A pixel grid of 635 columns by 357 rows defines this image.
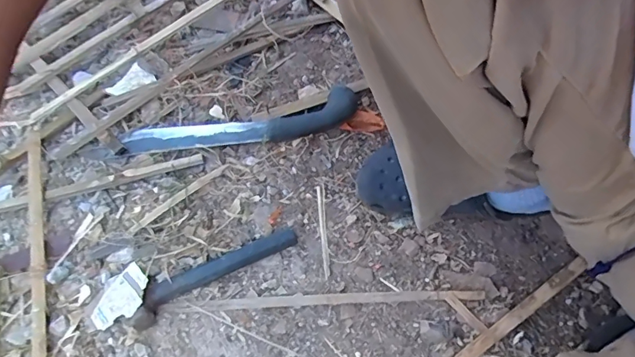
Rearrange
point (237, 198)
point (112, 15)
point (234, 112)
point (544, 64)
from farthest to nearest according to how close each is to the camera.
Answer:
1. point (112, 15)
2. point (234, 112)
3. point (237, 198)
4. point (544, 64)

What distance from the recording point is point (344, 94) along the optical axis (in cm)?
69.2

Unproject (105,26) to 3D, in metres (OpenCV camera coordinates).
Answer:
(-0.389, -0.278, 0.845)

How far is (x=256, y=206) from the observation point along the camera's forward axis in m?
0.659

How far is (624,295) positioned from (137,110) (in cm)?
67.7

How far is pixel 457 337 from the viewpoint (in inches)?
21.99

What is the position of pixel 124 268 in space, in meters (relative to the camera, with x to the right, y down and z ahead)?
(-0.259, 0.120, 0.618)

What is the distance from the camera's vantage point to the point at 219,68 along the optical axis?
0.781 meters

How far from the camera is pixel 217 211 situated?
663mm

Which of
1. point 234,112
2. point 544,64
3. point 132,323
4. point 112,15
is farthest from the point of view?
point 112,15

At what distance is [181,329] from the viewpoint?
592mm

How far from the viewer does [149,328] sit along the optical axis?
0.583 meters

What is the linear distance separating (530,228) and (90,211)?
24.51 inches

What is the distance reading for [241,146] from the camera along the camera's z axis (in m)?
0.704

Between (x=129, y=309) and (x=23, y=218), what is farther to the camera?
(x=23, y=218)

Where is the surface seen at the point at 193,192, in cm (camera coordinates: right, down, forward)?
(-17.8, 2.0, 66.1)

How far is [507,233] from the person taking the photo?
2.039 ft

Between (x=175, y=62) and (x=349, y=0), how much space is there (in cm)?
61.9

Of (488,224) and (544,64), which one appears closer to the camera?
(544,64)

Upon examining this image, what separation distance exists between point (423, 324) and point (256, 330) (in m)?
0.212

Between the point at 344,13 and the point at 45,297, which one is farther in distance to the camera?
the point at 45,297

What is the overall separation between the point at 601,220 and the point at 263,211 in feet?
1.356

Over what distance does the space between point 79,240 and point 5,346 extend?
15.3 cm
